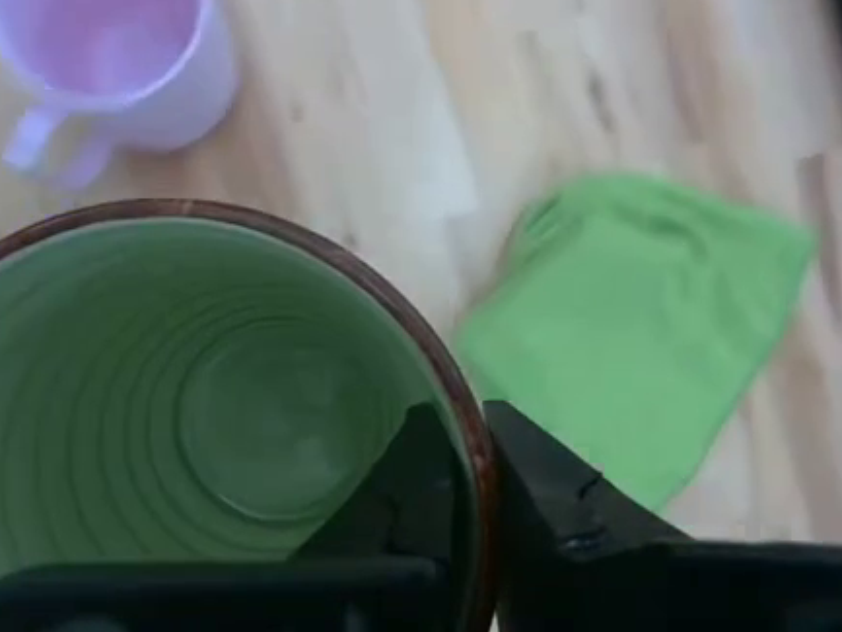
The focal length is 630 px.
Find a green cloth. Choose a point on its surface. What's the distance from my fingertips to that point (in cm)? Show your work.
Where the fingertips would meet: at (449, 425), depth: about 10.9 cm
Green cloth: at (623, 333), depth: about 30.3 cm
Ahead = object depth - fingertip depth = 30.3 - 10.9 = 19.4 cm
Right of the fingertips: about 10.2 cm
Down from the fingertips: about -1.1 cm
Total distance = sqrt(ahead^2 + right^2 + down^2) = sqrt(19.4^2 + 10.2^2 + (-1.1)^2) = 21.9 cm
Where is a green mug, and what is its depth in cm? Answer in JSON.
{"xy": [142, 386], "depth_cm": 14.2}
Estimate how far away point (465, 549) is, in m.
0.082
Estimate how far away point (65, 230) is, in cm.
8.8
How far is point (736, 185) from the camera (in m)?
0.352
